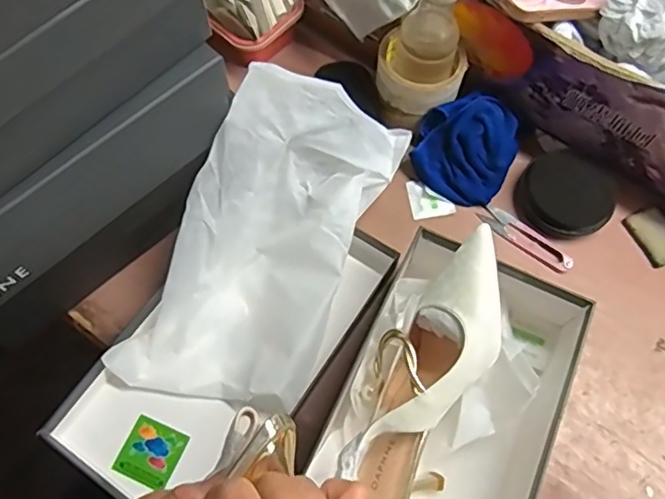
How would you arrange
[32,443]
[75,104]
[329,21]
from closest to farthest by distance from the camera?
[75,104] → [329,21] → [32,443]

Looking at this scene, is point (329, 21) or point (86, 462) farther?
point (329, 21)

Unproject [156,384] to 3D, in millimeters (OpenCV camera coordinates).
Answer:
(-155, 118, 522)

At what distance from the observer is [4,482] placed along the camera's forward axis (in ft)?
3.670

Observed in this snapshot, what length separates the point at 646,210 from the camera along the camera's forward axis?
0.598 metres

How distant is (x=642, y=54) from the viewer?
524 millimetres

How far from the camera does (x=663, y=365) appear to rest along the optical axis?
1.791 ft

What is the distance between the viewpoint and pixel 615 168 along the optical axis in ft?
1.988

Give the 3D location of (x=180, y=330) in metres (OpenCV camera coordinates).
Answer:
(-0.138, 0.073, 0.533)

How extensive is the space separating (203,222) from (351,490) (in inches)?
11.03

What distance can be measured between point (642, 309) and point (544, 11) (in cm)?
29.8

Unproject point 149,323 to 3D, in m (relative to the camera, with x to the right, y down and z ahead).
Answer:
(-0.163, 0.065, 0.527)

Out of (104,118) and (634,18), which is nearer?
(104,118)

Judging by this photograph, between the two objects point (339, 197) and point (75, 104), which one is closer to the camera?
point (75, 104)

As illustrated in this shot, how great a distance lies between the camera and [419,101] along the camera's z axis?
0.584 meters

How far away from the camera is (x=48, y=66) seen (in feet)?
1.145

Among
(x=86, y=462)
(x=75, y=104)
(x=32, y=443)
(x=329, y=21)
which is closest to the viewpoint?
(x=75, y=104)

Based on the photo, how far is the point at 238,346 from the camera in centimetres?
54.1

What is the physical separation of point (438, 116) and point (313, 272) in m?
0.215

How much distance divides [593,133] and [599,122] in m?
0.020

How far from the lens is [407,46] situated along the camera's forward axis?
56.4cm

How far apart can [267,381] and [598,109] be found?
0.402 metres

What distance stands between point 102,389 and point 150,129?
24.1 cm
